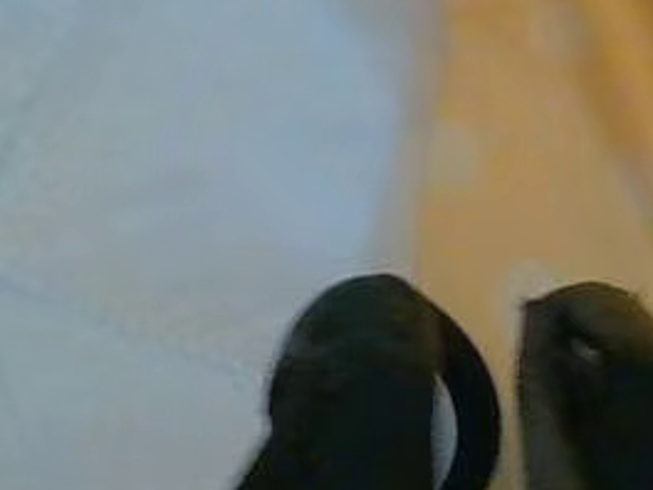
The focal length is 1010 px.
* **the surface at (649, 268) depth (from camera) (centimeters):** 13.7
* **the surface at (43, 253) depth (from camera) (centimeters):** 17.0
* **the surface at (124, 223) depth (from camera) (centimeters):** 17.1
